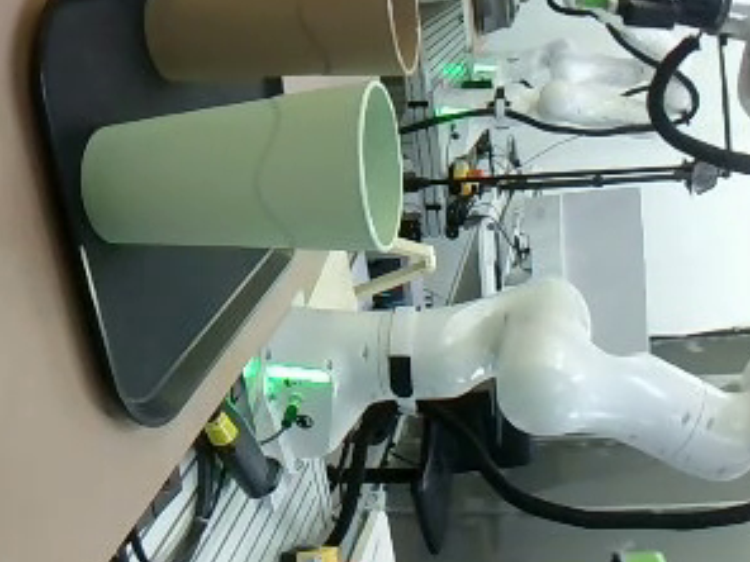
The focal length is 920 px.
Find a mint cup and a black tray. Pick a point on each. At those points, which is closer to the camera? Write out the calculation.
Mint cup: at (300, 168), depth ≈ 41.6 cm
Black tray: at (165, 307), depth ≈ 59.7 cm
Compare the depths: 41.6 < 59.7
Closer to the camera: mint cup
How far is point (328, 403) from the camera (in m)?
1.087
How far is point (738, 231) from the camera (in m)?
3.503
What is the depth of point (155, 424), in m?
0.515
